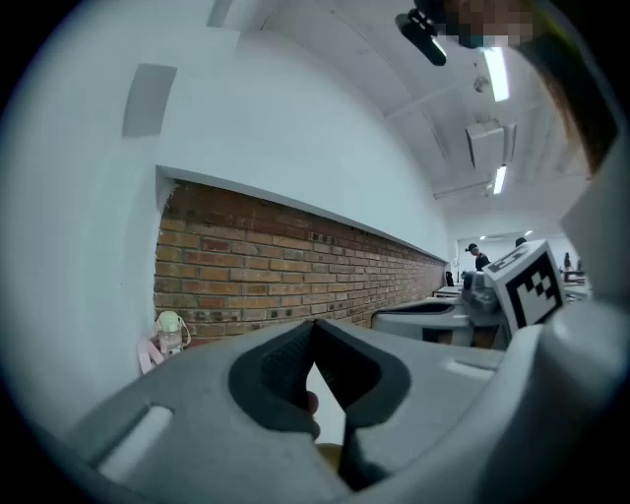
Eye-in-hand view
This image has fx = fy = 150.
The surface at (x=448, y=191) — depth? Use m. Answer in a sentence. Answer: That's 2.877 m.
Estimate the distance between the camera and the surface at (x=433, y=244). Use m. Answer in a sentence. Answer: Its depth is about 2.253 m.
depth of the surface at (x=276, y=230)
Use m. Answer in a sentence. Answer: I'd say 0.709 m.
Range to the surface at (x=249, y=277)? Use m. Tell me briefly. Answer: Estimated at 0.619 m.
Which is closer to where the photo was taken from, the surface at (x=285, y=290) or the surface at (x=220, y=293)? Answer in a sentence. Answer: That's the surface at (x=220, y=293).
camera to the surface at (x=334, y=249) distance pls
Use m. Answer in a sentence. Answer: The depth is 0.927 m.
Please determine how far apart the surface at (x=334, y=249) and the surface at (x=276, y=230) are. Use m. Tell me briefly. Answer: Somewhere around 0.390 m.
